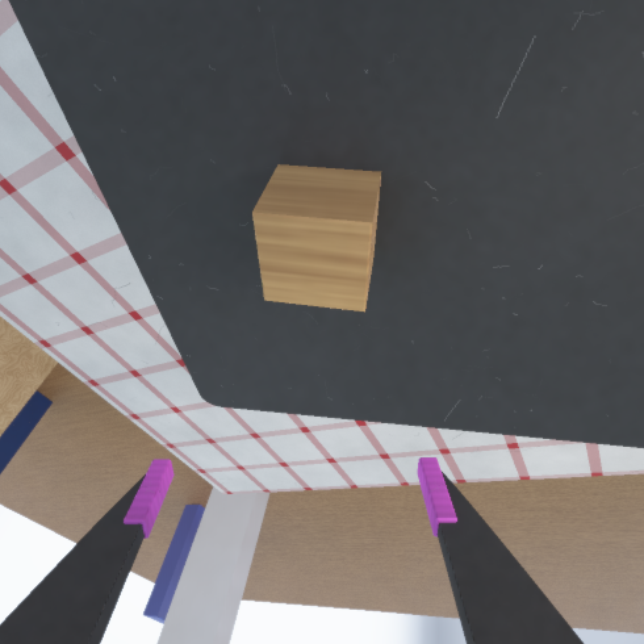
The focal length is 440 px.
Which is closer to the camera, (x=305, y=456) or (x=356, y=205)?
(x=356, y=205)

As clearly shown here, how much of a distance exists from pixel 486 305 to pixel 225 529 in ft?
4.733

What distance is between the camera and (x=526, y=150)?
17.2 centimetres

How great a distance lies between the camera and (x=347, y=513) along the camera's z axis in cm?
268.8

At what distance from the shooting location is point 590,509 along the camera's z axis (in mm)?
2135

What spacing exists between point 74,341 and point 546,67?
32.6 centimetres

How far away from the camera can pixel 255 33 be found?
0.160 m

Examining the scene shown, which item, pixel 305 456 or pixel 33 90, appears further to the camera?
pixel 305 456

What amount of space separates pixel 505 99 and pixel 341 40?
64 millimetres

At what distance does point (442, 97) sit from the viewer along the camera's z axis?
0.538 feet

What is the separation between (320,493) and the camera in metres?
2.558

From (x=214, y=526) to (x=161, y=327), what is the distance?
1374 mm

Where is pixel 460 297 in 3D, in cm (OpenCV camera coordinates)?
(7.3, -1.3, 22.9)

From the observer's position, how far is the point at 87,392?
220.1cm

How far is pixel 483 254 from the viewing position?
20.8 centimetres

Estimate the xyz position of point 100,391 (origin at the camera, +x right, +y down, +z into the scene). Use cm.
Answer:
(-18.5, 5.8, 36.5)

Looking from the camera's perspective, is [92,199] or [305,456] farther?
[305,456]
